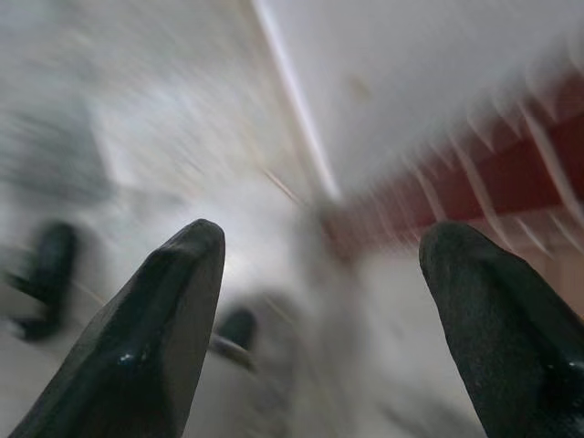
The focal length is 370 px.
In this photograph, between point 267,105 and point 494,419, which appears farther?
point 267,105

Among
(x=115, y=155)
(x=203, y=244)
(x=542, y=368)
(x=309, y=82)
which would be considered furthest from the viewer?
(x=115, y=155)

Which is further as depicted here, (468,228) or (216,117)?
(216,117)

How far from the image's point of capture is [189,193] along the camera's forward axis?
2.097 ft

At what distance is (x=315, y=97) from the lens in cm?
50.1

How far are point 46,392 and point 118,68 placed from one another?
709 mm

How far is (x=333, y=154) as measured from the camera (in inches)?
20.10

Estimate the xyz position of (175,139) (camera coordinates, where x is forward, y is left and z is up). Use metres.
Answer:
(0.645, 0.202, 0.133)

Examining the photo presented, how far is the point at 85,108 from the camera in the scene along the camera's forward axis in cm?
63.8

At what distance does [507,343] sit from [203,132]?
63.8 centimetres

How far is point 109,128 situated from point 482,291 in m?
0.686

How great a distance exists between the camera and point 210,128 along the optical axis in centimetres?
65.1

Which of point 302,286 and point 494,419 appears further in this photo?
point 302,286

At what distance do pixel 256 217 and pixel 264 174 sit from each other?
7.6 cm

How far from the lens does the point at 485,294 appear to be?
2.81 inches

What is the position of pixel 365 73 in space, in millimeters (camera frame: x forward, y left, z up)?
(336, -67, 129)

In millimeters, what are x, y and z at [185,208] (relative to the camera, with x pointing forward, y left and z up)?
(637, 182, 12)

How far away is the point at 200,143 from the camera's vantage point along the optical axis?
64.8 centimetres

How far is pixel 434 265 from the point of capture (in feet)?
0.313

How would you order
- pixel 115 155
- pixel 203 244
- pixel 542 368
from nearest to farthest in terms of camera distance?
pixel 542 368 < pixel 203 244 < pixel 115 155

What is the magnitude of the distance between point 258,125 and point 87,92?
302mm

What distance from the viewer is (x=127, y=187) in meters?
0.632
